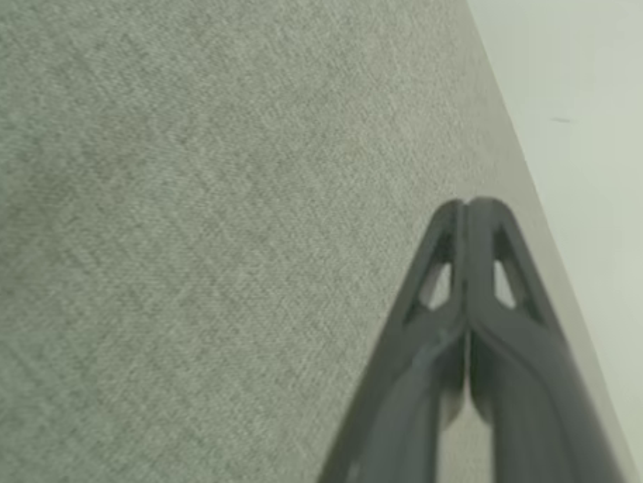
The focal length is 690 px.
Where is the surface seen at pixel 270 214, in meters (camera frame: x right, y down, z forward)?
(-0.016, -0.009, 0.234)

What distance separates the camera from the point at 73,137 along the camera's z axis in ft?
0.573

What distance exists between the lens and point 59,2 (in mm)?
177

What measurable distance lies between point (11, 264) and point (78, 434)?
0.040 m

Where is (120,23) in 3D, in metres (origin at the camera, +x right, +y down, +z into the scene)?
(-0.052, -0.058, 0.191)

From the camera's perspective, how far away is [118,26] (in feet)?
0.625

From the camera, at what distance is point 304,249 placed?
245 millimetres

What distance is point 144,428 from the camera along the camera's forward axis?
180 mm

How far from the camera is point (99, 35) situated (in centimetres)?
18.5

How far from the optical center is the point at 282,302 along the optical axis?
232mm

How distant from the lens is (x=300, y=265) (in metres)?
0.242

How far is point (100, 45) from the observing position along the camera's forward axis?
18.6cm

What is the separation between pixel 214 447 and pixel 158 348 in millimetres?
34

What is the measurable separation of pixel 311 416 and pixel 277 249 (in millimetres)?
56

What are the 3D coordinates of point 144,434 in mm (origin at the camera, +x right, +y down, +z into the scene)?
(-42, 47, 180)

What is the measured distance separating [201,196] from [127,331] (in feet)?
0.155
